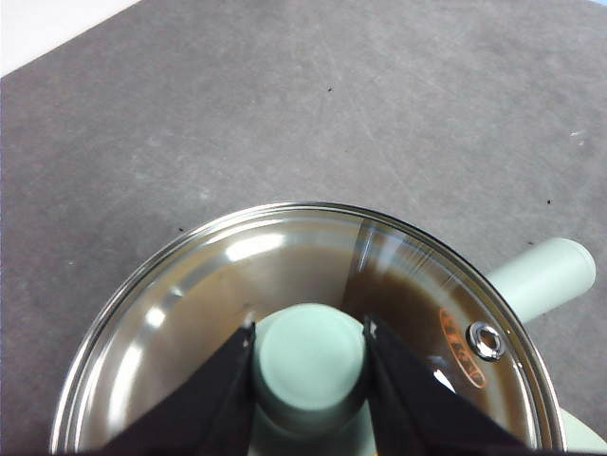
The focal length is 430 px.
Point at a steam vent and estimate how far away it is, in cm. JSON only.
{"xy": [487, 339], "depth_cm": 15.0}
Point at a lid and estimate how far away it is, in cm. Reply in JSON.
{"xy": [285, 284], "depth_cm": 17.1}
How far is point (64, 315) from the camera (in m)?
0.316
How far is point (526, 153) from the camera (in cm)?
42.5
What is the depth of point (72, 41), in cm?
49.7
